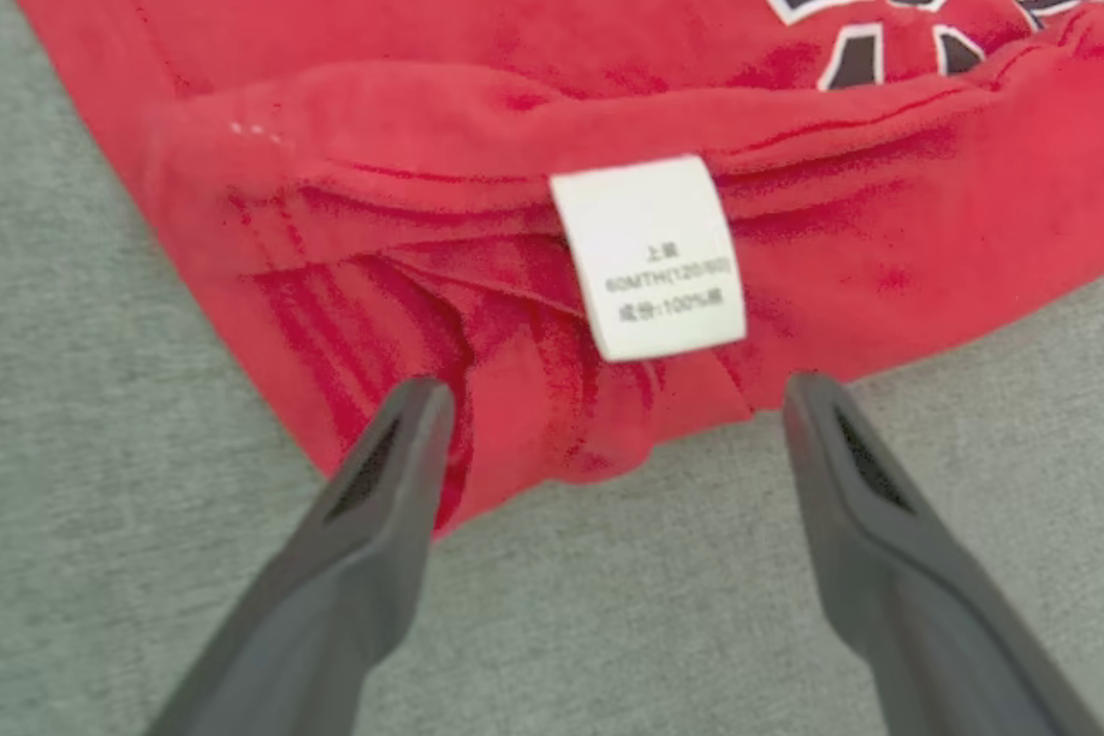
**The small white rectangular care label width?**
around 2.5 cm

